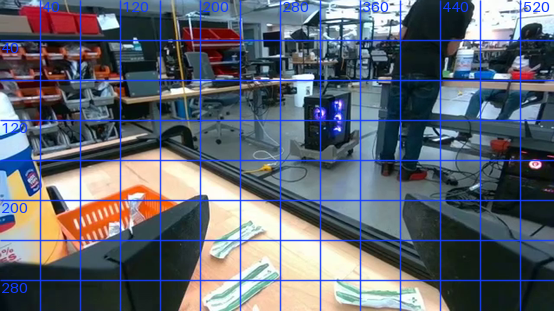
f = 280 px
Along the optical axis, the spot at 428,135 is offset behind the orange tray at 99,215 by 1.93 meters.
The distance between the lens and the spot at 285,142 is 3.10 meters.
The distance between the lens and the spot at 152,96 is 2.06 meters.
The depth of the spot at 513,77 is 1.42 meters.
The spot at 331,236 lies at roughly 0.39 meters from the camera.
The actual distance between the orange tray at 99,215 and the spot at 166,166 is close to 0.29 meters.
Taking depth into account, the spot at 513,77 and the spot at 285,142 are 2.04 meters apart.
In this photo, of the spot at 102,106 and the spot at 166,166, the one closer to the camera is the spot at 166,166.
